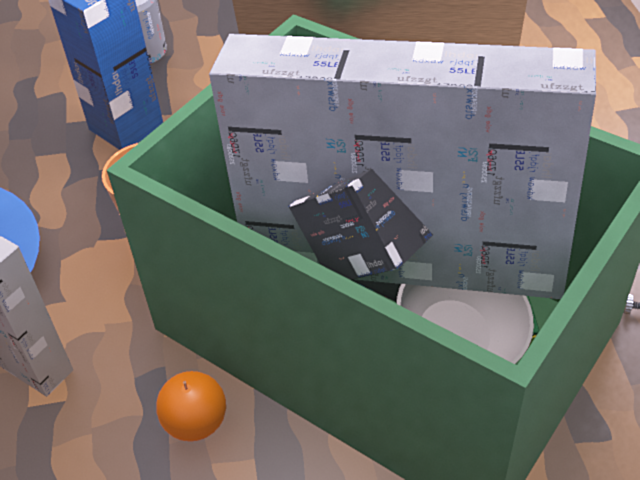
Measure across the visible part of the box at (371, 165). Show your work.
Actual span ≈ 26.2 cm
Opposite edges: (225, 159), (582, 174)
Span in the image = √((582 - 225)² + (174 - 159)²) = 357 px
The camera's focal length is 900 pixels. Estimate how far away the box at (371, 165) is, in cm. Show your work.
Depth = focal length × actual span / span in the image = 900 × 26.2 / 357 = 66.1 cm
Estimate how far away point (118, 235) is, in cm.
99.6
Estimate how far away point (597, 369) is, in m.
0.851
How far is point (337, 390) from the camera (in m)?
0.752
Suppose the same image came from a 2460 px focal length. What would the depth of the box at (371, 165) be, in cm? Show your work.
Depth = focal length × actual span / span in the image = 2460 × 26.2 / 357 = 180.5 cm
